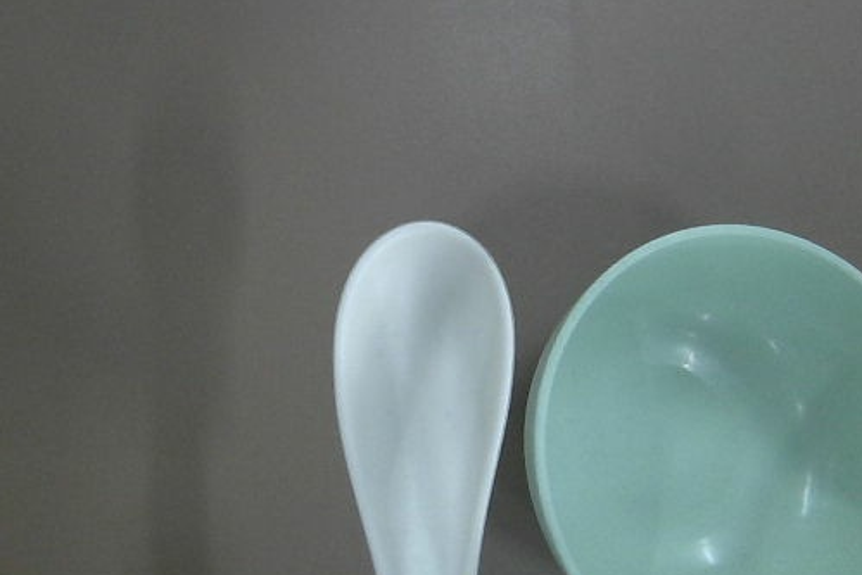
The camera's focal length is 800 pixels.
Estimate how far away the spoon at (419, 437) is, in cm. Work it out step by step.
Real size ≈ 3.5 cm
Opposite edges: (341, 437), (503, 437)
Size in the image = 503 - 341 = 162 px
Distance from the camera = focal length * real size / size in the image = 800 * 3.5 / 162 = 17.3 cm
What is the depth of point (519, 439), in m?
0.279
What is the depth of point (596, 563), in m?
0.258
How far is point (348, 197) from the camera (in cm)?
28.8
